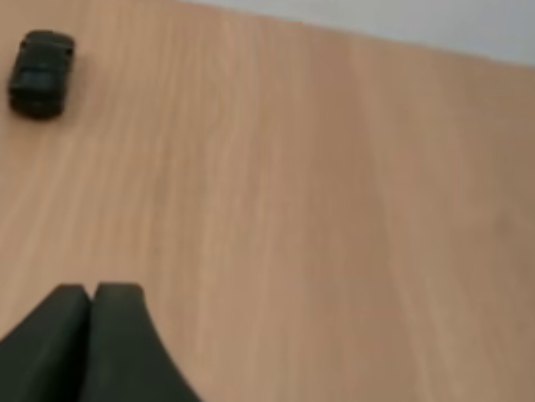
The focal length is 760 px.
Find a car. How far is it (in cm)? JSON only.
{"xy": [41, 71], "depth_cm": 36.3}
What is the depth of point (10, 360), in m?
0.09
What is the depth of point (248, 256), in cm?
31.4
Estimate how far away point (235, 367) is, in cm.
26.8
